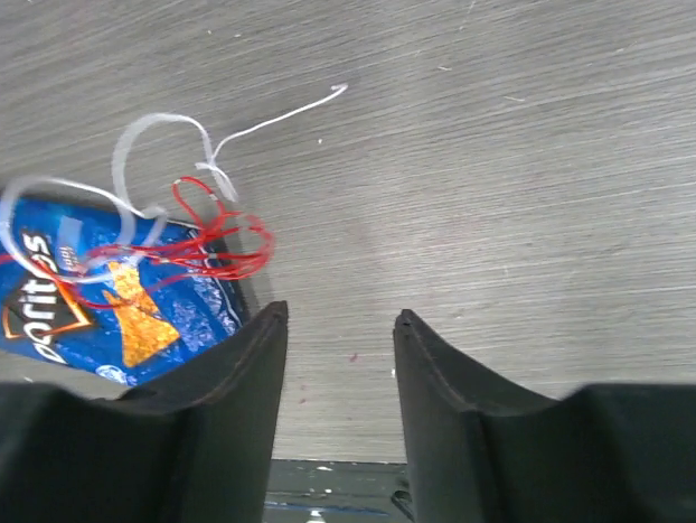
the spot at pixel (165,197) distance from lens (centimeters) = 36.1
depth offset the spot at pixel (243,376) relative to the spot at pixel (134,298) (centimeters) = -28.5
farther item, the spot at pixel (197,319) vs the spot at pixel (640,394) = spot at pixel (197,319)
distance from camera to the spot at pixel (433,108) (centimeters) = 28.5
